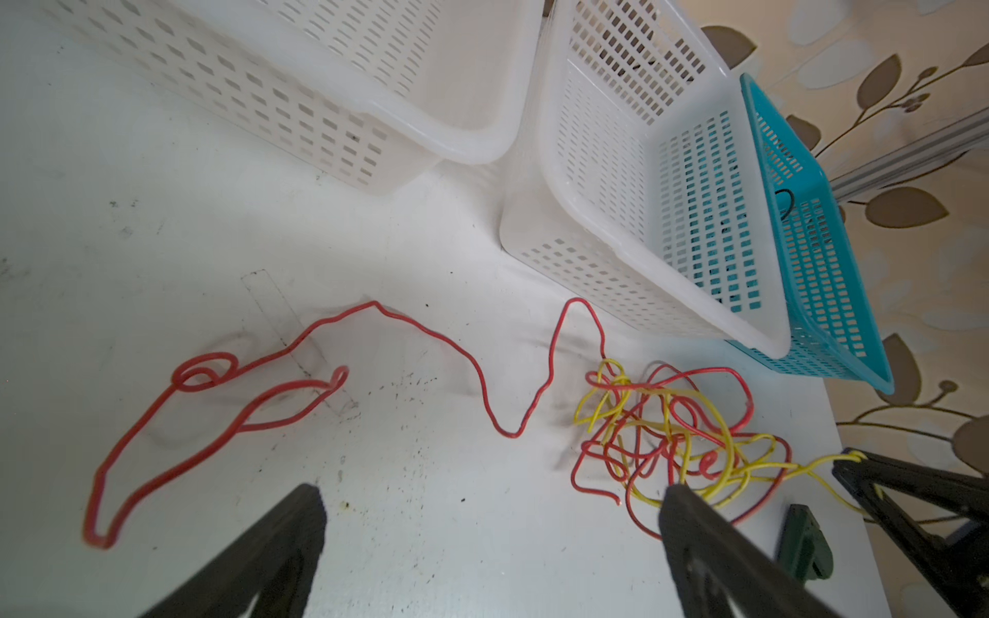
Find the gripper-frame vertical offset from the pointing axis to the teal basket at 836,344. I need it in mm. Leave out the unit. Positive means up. -92
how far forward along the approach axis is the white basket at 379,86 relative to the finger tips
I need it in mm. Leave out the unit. 86
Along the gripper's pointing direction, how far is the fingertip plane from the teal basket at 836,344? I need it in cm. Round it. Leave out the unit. 22
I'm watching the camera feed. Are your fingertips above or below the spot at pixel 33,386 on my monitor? Below.
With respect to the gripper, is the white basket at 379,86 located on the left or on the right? left
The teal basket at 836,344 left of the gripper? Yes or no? No.
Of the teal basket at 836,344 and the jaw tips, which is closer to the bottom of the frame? The jaw tips.
